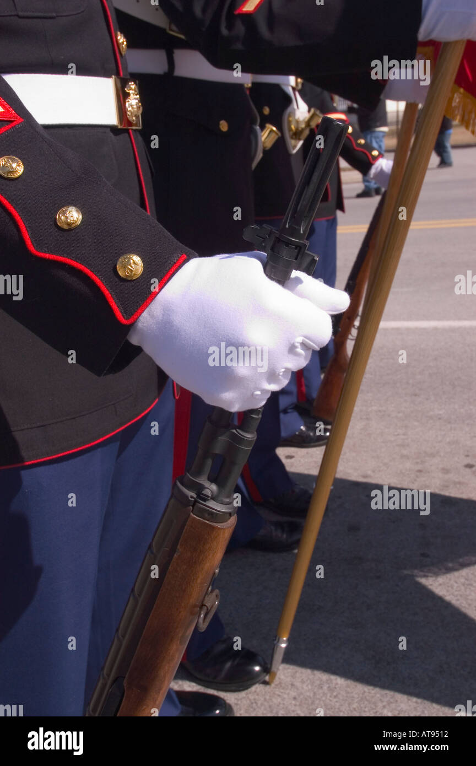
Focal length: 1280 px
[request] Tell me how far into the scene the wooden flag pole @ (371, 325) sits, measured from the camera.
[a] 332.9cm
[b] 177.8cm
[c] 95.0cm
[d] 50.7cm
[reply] [b]
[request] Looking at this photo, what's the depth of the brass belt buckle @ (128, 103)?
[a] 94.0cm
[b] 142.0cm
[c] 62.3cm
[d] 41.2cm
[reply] [b]
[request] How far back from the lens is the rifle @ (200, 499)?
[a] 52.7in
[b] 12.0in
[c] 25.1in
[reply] [a]
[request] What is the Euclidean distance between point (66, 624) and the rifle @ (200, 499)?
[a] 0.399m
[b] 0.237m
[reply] [b]
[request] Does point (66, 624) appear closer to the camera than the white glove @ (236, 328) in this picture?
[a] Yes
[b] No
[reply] [b]
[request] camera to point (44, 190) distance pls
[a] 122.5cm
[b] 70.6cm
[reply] [a]
